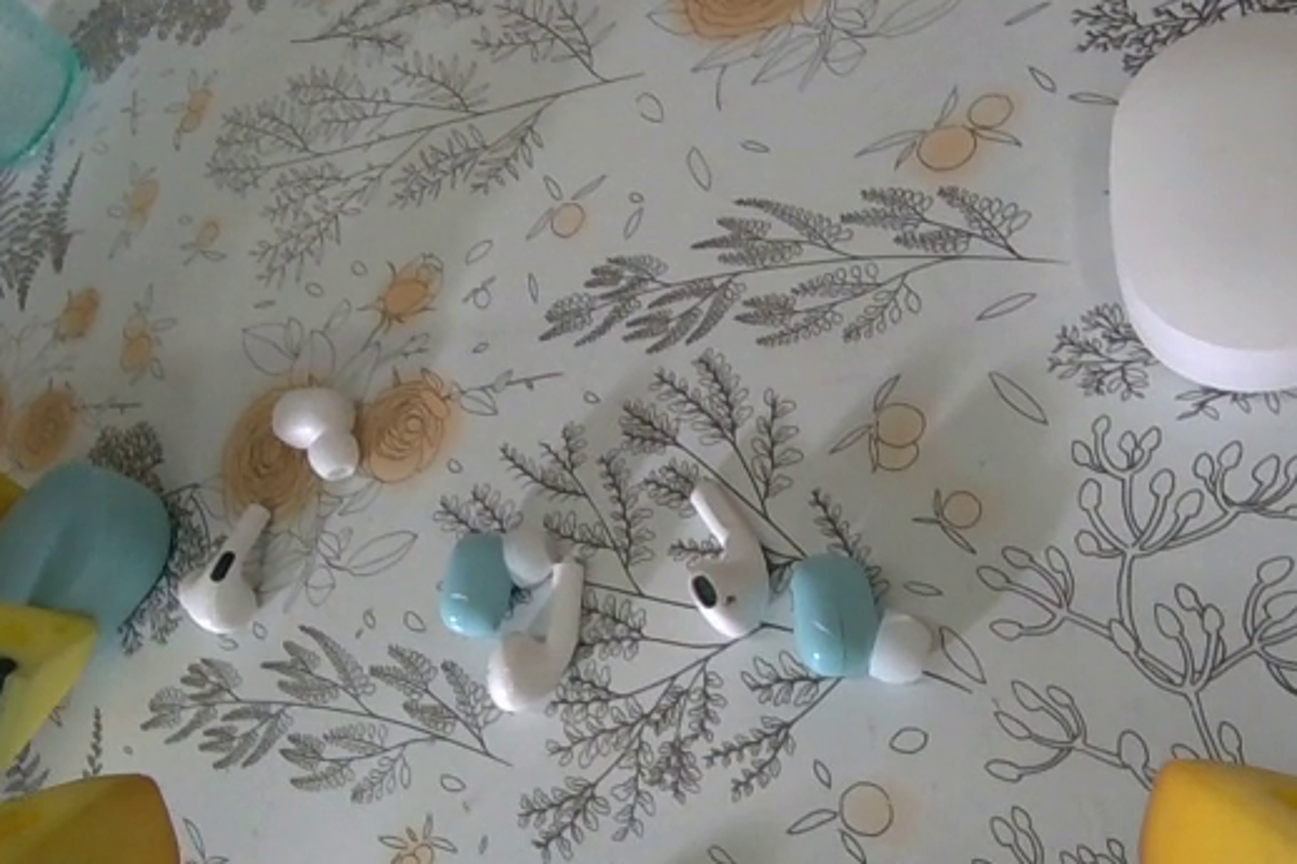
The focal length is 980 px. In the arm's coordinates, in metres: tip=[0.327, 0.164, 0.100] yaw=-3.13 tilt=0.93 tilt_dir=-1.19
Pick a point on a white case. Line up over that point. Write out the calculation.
White case: at (1268, 199)
Spot straight below the gripper: (883, 833)
Offset right in the picture ≈ 0.075 m
Offset up in the picture ≈ 0.085 m
Picture right, in the arm's axes = (cos(yaw), sin(yaw)) = (cos(-3.13), sin(-3.13)) = (-1.000, -0.012)
Picture up, in the arm's axes = (-sin(yaw), cos(yaw)) = (0.012, -1.000)
Move = offset right · picture right + offset up · picture up = 0.075 · (-1.000, -0.012) + 0.085 · (0.012, -1.000) = (-0.074, -0.086) m
Goal = tip + move = (0.327, 0.164) + (-0.074, -0.086) = (0.253, 0.078) m
Distance to move = √((-0.074)² + (-0.086)²) = 0.113 m
Lined up already (within 0.02 m)? 0.113 ≥ 0.02, so no
